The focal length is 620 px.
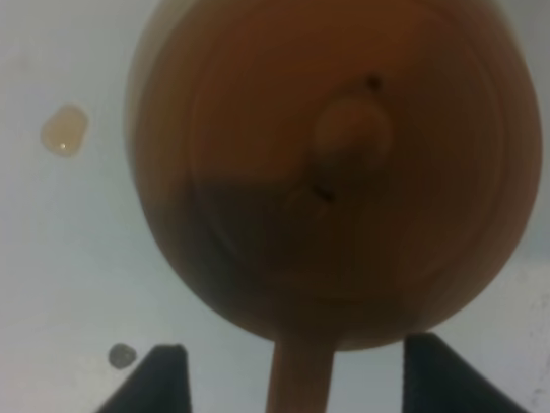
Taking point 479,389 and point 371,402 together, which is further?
point 371,402

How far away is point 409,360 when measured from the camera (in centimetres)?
11.0

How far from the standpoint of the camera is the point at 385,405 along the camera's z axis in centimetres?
20.7

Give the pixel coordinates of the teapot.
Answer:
(337,147)

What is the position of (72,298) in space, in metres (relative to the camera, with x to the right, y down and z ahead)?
(-0.065, 0.030, 0.198)

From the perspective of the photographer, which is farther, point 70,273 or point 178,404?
point 70,273

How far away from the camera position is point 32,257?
19.5 cm

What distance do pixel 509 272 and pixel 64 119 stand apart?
5.71 inches

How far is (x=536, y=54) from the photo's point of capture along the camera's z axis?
18.2 centimetres

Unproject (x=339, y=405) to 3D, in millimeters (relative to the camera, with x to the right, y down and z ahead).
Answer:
(21, 66, 207)

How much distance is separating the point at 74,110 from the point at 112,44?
0.075ft

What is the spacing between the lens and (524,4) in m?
0.18

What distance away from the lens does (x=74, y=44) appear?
0.18m

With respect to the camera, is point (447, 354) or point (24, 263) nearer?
point (447, 354)

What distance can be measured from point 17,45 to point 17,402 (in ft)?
0.38

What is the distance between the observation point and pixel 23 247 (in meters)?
0.19

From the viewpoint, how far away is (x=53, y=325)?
199 millimetres

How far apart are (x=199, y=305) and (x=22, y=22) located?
10.0 centimetres
